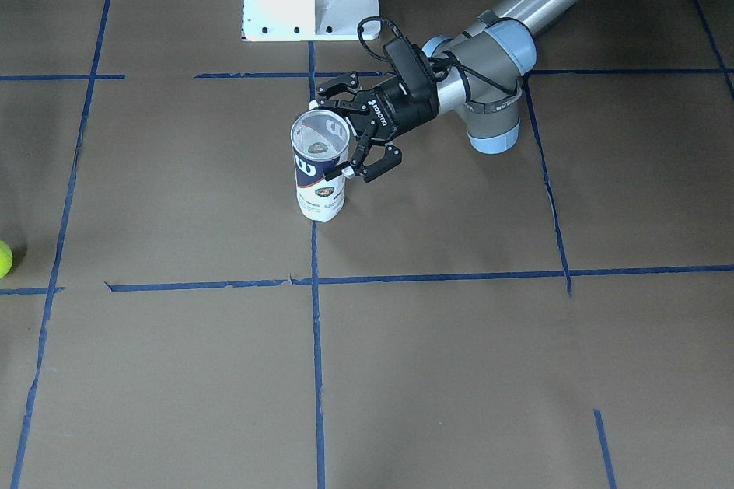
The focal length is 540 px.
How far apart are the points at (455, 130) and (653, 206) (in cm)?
36.0
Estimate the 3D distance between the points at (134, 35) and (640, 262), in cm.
98.5
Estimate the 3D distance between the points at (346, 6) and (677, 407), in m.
0.883
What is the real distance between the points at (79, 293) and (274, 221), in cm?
31.2
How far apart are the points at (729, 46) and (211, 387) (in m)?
1.162
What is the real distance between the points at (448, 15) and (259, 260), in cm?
62.2
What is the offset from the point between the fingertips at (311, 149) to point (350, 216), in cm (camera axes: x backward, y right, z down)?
-16.2, 5.2, 9.0
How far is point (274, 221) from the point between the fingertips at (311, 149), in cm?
19.6
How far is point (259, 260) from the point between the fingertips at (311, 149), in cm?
22.1
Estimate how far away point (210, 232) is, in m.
0.860
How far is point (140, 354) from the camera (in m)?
0.781
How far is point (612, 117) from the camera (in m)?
0.989
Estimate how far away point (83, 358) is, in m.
0.776
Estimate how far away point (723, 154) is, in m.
0.967
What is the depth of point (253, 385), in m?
0.768
